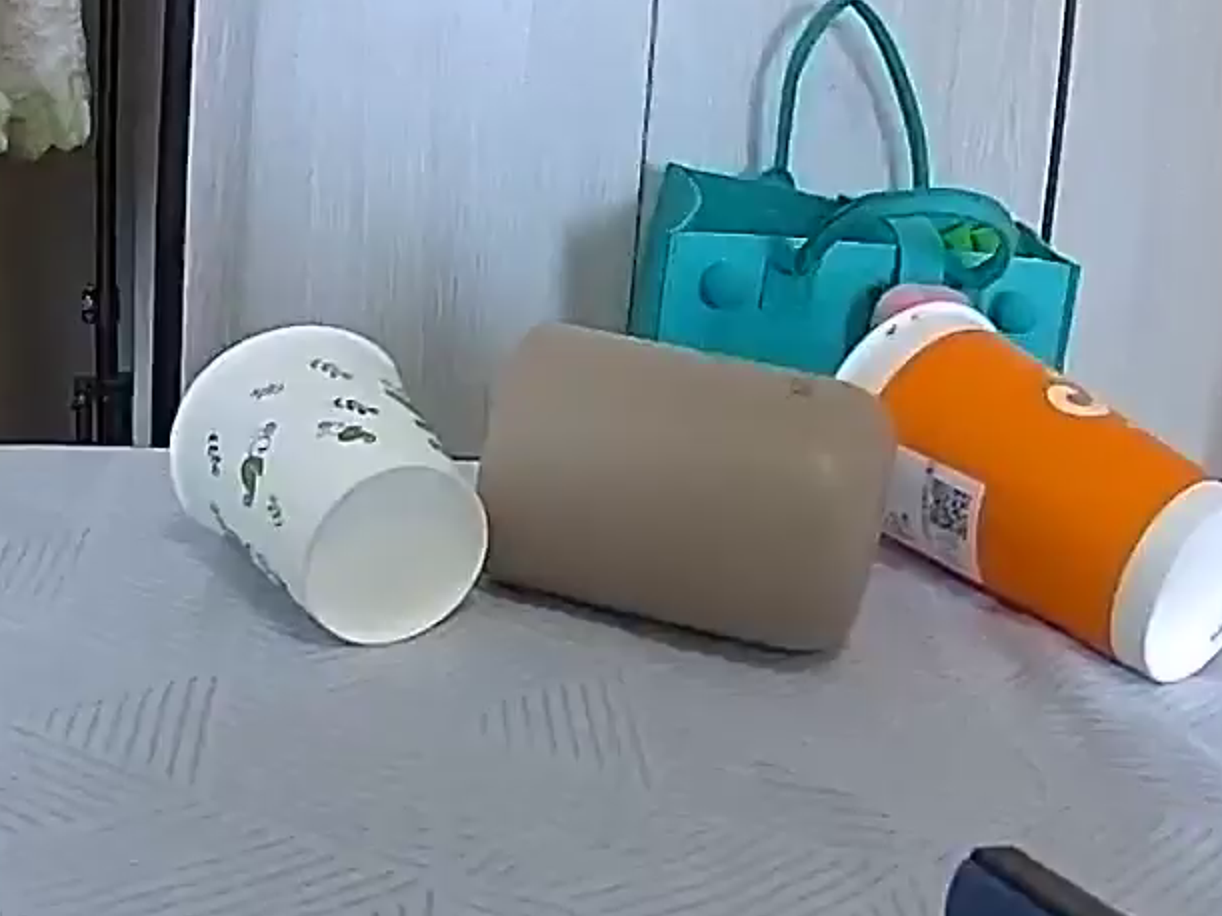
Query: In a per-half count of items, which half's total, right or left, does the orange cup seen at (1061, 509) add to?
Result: Right
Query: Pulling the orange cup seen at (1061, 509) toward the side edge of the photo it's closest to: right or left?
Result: Right
